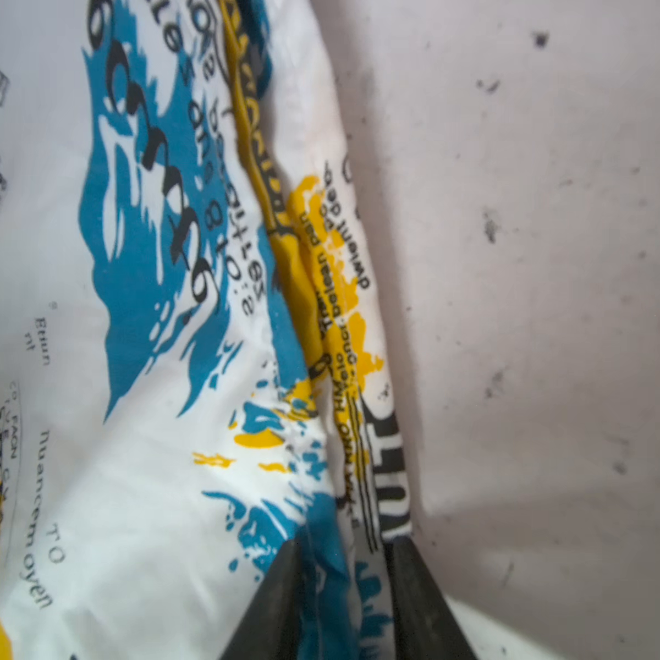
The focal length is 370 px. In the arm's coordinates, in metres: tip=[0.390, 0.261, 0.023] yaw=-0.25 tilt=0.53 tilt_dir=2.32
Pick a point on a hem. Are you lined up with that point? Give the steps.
Hem: at (364, 457)
Spot straight below the gripper: (341, 560)
Gap right in the picture ≈ 0.006 m
Gap up in the picture ≈ 0.027 m
Picture right, in the arm's axes = (cos(yaw), sin(yaw)) = (cos(-0.25), sin(-0.25)) = (0.969, -0.247)
Picture up, in the arm's axes = (-sin(yaw), cos(yaw)) = (0.247, 0.969)
Move = gap right · picture right + gap up · picture up = 0.006 · (0.969, -0.247) + 0.027 · (0.247, 0.969) = (0.012, 0.025) m
Goal = tip + move = (0.390, 0.261) + (0.012, 0.025) = (0.402, 0.286) m
Length of the move = √(0.012² + 0.025²) = 0.028 m
Lined up (within 0.02 m)? 0.028 ≥ 0.02, so no
